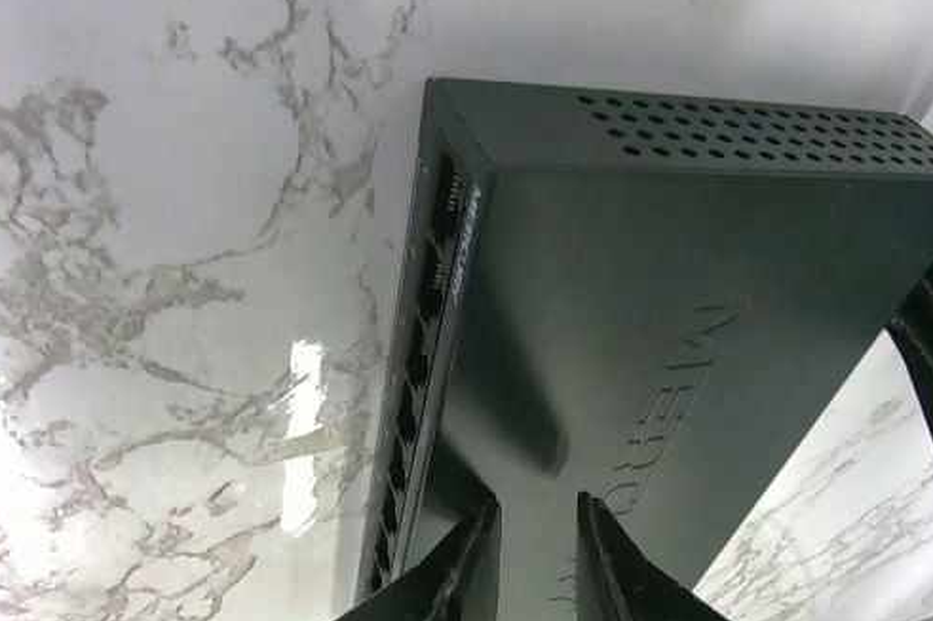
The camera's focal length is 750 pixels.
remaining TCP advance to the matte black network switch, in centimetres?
1.1
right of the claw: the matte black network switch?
Yes.
